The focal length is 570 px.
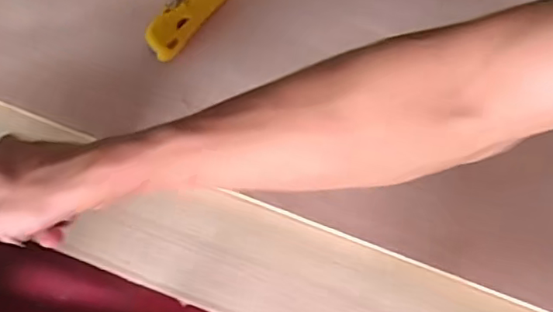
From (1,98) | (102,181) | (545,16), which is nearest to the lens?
(545,16)

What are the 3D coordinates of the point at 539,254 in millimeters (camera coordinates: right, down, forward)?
(198, 74, 431)

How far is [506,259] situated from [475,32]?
21.8cm

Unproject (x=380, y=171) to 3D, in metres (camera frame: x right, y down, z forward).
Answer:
(0.058, 0.009, 0.321)

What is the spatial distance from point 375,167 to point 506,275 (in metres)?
0.177

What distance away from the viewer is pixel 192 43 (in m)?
0.500

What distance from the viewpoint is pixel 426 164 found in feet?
1.032

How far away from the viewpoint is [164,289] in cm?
43.8

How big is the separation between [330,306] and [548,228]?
0.177 metres

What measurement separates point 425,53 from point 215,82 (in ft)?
0.793

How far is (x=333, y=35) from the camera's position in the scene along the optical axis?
1.663 feet

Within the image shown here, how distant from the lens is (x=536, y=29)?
0.255 metres

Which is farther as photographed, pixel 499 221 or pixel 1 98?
pixel 1 98

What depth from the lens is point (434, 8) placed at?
0.501 meters

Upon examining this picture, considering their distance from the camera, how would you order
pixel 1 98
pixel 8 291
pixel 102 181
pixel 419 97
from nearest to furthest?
pixel 419 97 → pixel 102 181 → pixel 8 291 → pixel 1 98

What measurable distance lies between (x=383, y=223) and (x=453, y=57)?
0.191 m

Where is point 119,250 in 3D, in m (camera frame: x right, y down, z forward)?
(-0.123, 0.074, 0.447)

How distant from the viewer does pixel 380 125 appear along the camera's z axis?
0.998ft

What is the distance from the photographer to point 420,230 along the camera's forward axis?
0.439m

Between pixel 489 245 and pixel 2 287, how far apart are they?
371 mm

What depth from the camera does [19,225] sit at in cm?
34.2

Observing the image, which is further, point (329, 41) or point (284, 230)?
point (329, 41)

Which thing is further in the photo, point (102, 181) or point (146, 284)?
point (146, 284)
